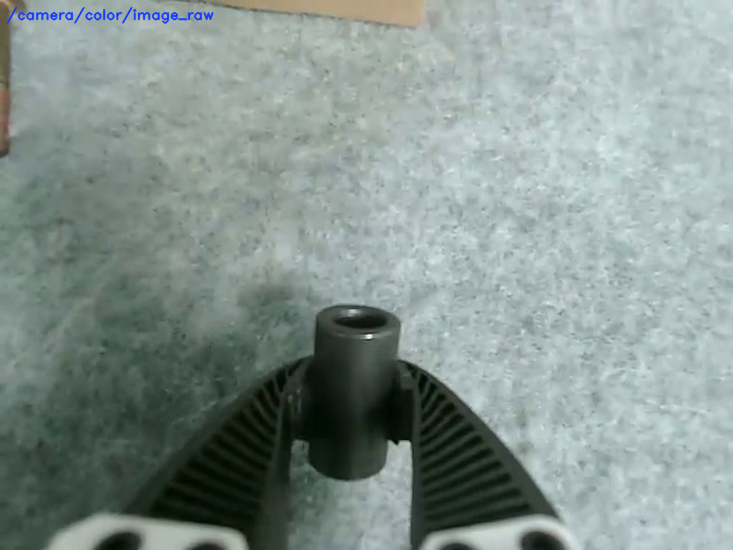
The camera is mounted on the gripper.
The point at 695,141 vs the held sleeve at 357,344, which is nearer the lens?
the held sleeve at 357,344
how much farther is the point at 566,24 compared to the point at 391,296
2.0 inches
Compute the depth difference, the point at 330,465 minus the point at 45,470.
-1.0 inches
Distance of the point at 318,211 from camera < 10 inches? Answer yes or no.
yes
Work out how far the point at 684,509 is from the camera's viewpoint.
6.1 inches
